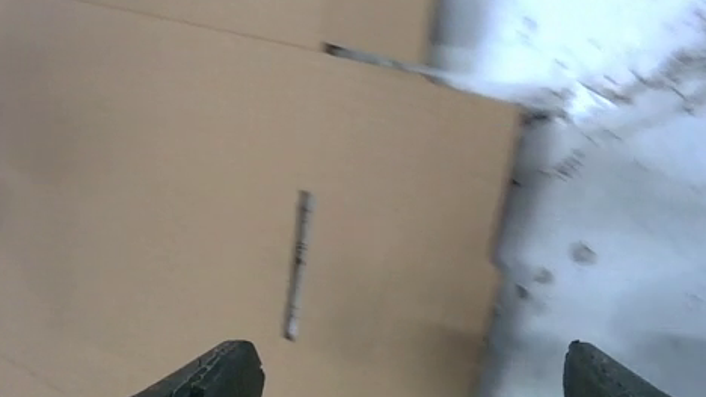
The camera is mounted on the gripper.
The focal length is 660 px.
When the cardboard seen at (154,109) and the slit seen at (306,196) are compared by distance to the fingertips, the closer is the slit.
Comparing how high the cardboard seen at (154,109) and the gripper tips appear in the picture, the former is higher.
